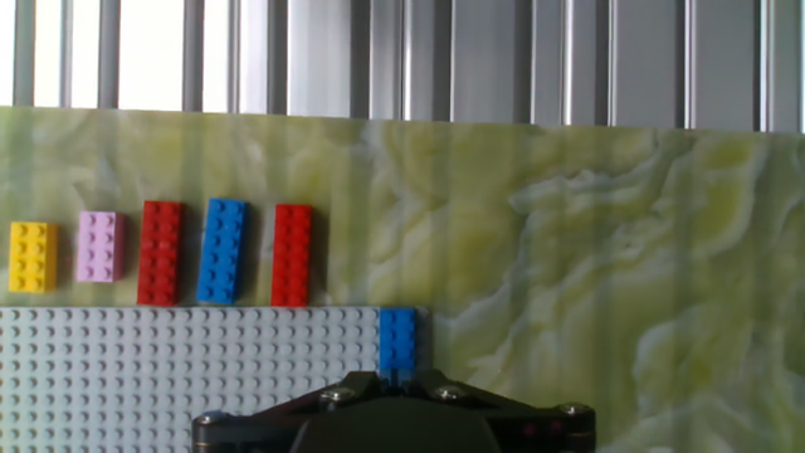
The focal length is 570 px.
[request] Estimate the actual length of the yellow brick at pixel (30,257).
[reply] approx. 1.2 inches
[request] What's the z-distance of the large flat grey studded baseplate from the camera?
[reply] approx. 10.6 inches
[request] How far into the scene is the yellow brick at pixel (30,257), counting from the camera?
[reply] approx. 10.2 inches
